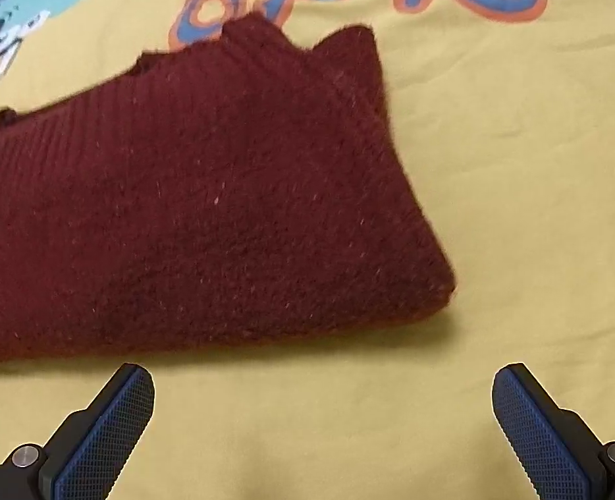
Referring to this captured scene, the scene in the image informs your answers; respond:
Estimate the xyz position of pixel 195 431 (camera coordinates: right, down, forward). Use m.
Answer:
(-0.058, 0.092, 0.188)

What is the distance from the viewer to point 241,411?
189 millimetres

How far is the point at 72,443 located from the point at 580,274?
0.229 meters

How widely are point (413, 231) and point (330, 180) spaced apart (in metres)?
0.055

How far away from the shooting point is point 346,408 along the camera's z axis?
181 millimetres

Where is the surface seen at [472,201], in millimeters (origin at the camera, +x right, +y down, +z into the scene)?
(91, -27, 213)

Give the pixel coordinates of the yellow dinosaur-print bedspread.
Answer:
[565, 166]

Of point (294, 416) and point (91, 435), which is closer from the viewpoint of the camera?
point (91, 435)

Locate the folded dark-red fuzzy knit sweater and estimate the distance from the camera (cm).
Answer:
[176, 199], 21.4 cm

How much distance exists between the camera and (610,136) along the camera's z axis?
0.700ft

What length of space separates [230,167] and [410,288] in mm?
117

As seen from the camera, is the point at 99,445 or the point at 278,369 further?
the point at 278,369

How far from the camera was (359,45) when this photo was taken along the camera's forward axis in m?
0.237

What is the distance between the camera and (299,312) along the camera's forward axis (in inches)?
7.17

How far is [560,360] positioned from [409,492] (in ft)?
0.319

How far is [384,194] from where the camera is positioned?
7.48 inches

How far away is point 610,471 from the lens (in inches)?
2.19

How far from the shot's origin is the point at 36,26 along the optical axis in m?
0.455

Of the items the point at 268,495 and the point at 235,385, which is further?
the point at 235,385
